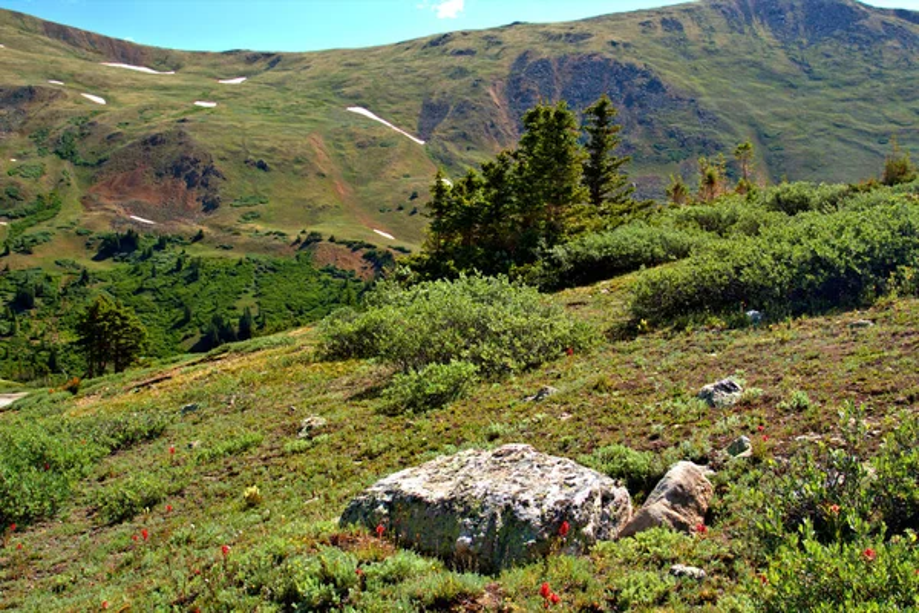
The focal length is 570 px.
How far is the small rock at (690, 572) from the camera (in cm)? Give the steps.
Edge pixels: (669, 568), (706, 575)
Physical size ≈ 33.6 cm
Size in pixels = √((706 − 669)² + (575 − 568)²) = 38 px
Distance = focal length × physical size ÷ size in pixels = 570 × 33.6 ÷ 38 = 504.0 cm
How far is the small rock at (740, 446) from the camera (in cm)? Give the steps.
Edge pixels: (725, 448), (752, 448)
Physical size ≈ 33.5 cm
Size in pixels = 752 − 725 = 27 px
Distance = focal length × physical size ÷ size in pixels = 570 × 33.5 ÷ 27 = 707.2 cm
